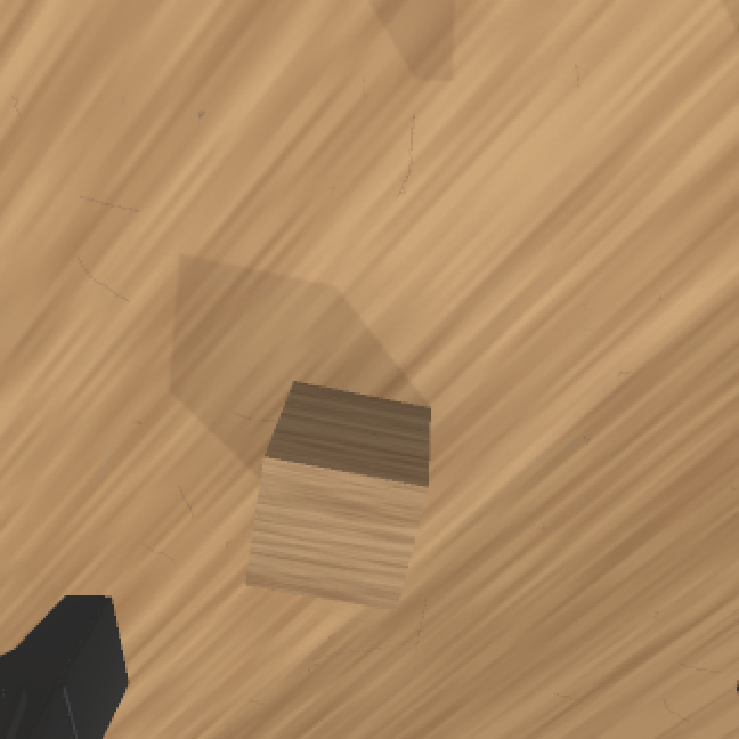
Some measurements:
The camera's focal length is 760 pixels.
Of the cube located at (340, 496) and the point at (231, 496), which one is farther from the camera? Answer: point at (231, 496)
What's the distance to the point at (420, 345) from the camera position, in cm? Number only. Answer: 17.4
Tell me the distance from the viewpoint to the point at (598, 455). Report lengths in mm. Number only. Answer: 183
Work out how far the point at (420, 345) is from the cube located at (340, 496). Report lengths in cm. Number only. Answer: 4.1
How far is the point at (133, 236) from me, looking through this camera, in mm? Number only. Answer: 169
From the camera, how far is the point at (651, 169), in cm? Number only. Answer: 15.2
